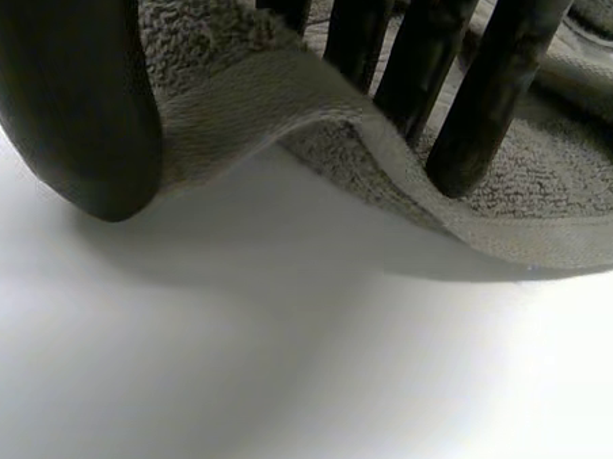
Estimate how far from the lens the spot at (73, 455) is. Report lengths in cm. 10.1
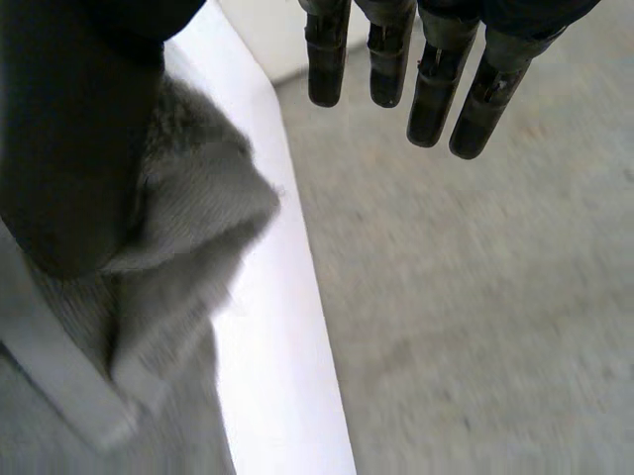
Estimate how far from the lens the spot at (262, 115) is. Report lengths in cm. 68.7
